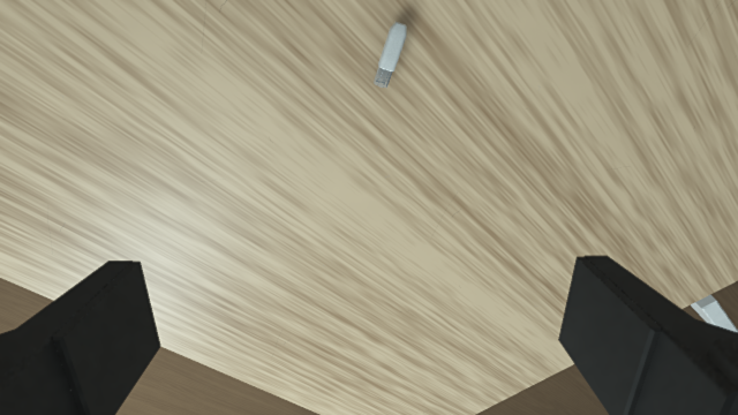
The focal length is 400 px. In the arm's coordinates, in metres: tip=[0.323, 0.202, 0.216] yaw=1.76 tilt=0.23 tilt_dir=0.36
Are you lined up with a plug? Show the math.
Plug: at (390, 53)
Spot straight below the gripper: (344, 27)
Gap right in the image ≈ 0.036 m
Gap up in the image ≈ -0.017 m
Image right, in the arm's axes = (cos(yaw), sin(yaw)) = (cos(1.76), sin(1.76)) = (-0.188, 0.982)
Image up, in the arm's axes = (-sin(yaw), cos(yaw)) = (-0.982, -0.188)
Move = gap right × image right + gap up × image up = 0.036 × (-0.188, 0.982) + (-0.017) × (-0.982, -0.188) = (0.010, 0.039) m
Goal = tip + move = (0.323, 0.202) + (0.010, 0.039) = (0.333, 0.241) m
Distance to move = √(0.010² + 0.039²) = 0.040 m
Lined up (within 0.02 m)? 0.040 ≥ 0.02, so no
